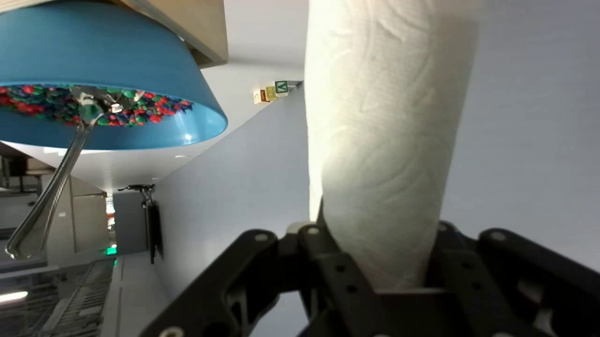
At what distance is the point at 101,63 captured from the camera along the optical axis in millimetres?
191

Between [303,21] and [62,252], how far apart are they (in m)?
7.254

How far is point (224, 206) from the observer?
5.549ft

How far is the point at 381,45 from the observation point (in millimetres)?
101

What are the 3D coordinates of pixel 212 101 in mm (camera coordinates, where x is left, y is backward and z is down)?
(65, -247, -50)

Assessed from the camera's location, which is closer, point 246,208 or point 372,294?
point 372,294

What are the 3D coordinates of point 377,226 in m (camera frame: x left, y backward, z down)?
(-0.025, -0.115, 0.019)

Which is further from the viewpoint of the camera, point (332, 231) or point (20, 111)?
point (20, 111)

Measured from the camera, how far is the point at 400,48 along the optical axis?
99mm

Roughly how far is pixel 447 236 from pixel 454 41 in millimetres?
66

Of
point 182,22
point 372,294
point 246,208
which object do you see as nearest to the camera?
point 372,294

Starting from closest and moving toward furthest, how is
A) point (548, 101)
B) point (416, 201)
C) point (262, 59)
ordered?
point (416, 201)
point (548, 101)
point (262, 59)

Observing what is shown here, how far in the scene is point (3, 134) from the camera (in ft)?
0.877

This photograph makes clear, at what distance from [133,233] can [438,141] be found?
6837 mm

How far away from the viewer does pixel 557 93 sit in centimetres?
35.6

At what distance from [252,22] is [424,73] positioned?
0.479m

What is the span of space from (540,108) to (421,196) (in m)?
0.347

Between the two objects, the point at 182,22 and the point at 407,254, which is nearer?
the point at 407,254

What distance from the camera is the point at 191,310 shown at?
88mm

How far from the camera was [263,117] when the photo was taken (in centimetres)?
112.7

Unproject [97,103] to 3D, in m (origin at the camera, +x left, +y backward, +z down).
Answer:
(0.148, -0.249, -0.048)

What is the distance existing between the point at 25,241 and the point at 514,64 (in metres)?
0.508

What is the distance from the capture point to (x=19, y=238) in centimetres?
27.8
